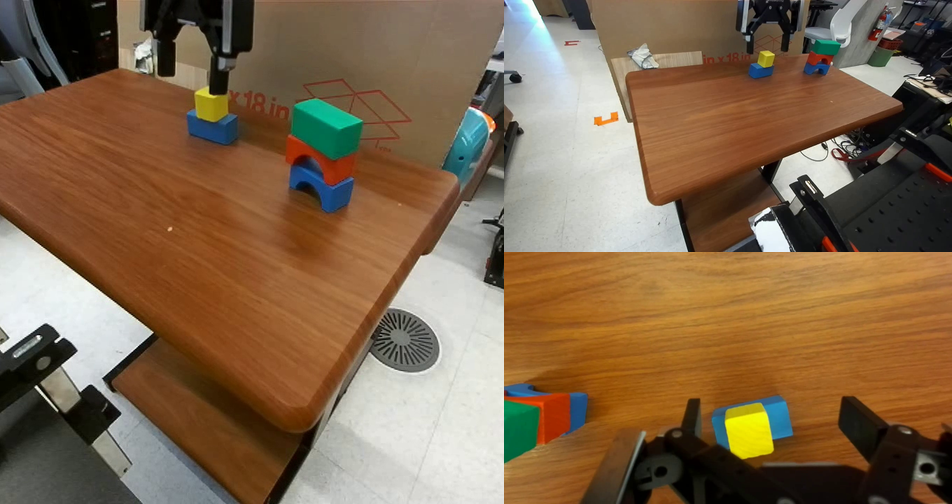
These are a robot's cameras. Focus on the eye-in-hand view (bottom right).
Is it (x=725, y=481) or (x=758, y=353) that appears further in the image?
(x=758, y=353)

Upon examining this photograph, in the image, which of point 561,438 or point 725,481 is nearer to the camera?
point 725,481

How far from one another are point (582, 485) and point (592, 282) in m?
0.186

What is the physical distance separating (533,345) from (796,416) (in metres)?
0.242

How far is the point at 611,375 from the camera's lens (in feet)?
0.754

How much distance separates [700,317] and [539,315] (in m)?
0.141

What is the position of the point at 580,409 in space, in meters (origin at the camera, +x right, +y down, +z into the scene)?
(-0.128, 0.027, 0.223)

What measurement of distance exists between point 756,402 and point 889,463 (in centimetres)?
13.4

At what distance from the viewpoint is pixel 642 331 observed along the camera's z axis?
0.734 ft

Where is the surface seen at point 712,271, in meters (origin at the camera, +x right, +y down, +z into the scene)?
(-0.013, -0.090, 0.215)

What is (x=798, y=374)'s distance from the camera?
8.88 inches

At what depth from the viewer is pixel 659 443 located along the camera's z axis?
0.373 ft

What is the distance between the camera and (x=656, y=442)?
0.115 m

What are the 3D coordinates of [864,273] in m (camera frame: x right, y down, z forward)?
(0.113, -0.087, 0.213)

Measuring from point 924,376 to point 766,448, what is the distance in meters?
0.160

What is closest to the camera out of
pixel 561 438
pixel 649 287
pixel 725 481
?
pixel 725 481

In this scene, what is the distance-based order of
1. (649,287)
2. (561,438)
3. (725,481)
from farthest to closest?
(561,438), (649,287), (725,481)

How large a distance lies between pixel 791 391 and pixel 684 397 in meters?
0.096

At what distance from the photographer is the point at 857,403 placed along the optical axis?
0.146m

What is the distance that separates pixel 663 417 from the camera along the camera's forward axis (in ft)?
0.766

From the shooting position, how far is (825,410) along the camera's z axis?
22.9cm

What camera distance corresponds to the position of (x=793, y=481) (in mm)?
88
